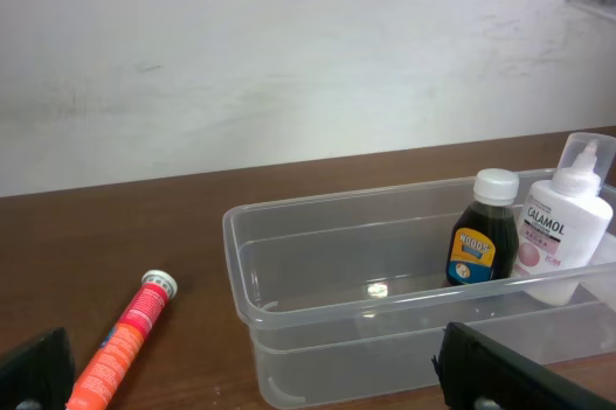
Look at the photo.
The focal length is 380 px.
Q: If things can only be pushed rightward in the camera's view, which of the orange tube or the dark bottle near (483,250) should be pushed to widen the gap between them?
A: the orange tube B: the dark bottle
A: B: the dark bottle
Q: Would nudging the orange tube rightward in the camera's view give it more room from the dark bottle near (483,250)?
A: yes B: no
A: B: no
